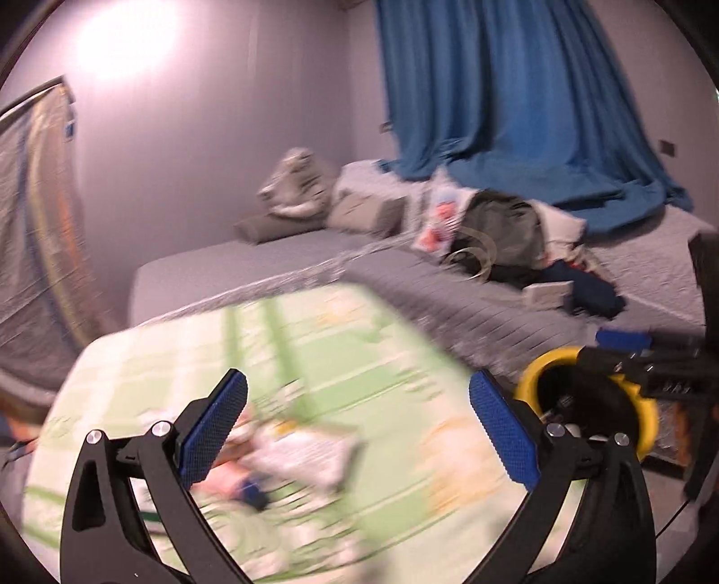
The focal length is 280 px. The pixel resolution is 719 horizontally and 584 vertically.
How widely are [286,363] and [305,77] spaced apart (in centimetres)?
229.2

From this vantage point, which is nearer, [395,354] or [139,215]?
[395,354]

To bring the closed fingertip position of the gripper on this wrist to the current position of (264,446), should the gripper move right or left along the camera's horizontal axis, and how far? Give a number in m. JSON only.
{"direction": "left", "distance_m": 0.094}

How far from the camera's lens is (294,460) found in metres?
0.218

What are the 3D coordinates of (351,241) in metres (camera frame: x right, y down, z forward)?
(-0.045, -0.285, 1.542)

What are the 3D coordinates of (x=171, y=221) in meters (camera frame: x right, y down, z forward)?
(-1.214, -0.454, 1.440)

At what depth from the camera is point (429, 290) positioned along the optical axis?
0.932 metres

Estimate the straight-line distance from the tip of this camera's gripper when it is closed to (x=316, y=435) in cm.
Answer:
16.3

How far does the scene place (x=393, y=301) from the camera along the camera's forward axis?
1.039 m

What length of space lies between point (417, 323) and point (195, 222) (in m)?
1.530

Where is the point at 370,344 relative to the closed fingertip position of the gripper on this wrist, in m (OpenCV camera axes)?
(0.017, 0.045, 0.282)

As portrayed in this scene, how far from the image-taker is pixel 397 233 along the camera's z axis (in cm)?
165.1

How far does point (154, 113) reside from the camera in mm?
1087

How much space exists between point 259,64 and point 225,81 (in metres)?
0.311

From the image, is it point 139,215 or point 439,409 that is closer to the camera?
point 439,409

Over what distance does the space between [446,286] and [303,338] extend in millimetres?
635

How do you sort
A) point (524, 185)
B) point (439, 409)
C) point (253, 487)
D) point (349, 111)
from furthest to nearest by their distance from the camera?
1. point (349, 111)
2. point (524, 185)
3. point (439, 409)
4. point (253, 487)

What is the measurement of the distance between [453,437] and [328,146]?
7.640ft

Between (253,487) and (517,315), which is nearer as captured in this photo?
(253,487)

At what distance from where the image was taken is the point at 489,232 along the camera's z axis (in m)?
1.036

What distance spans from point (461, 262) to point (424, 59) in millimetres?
1468

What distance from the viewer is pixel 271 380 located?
354mm

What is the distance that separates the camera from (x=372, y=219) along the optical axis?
161.0 cm

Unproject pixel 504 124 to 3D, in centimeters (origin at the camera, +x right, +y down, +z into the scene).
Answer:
(85.3, -98.1, 124.1)

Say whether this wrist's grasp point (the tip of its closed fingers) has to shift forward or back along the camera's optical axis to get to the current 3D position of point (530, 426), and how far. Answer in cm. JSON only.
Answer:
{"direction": "back", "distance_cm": 6.2}

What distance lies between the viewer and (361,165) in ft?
6.303

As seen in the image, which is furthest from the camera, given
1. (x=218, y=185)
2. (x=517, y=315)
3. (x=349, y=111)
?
(x=349, y=111)
